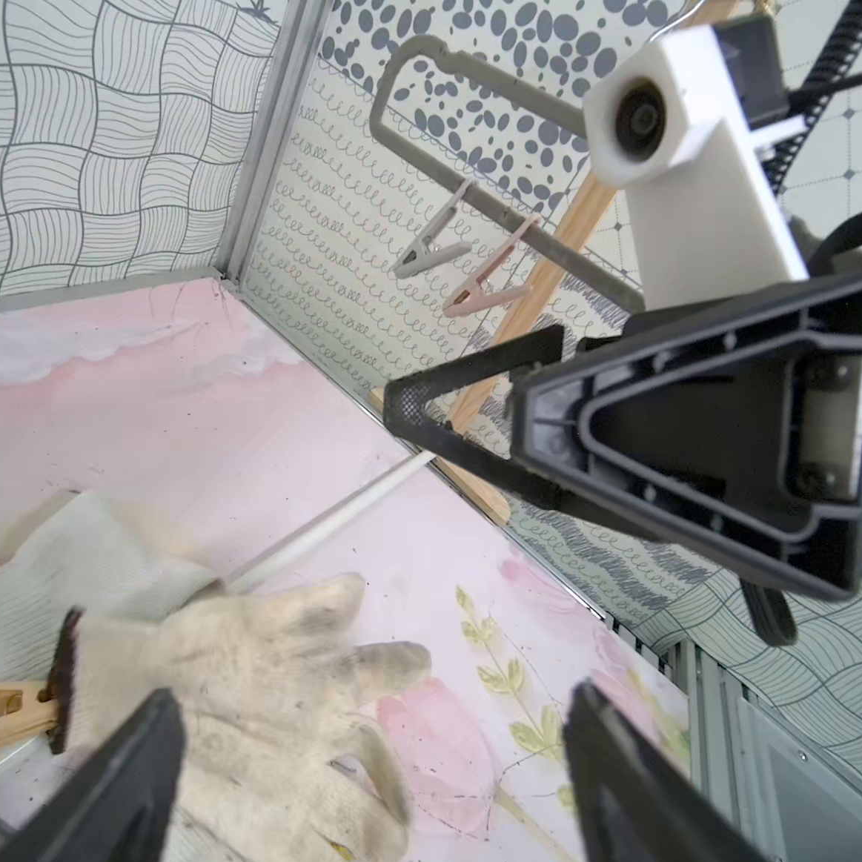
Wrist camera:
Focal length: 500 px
How far is the white glove seen at (267, 680) from the end effector fingertips in centimetres? A rough figure will do. -> 20 centimeters, roughly.
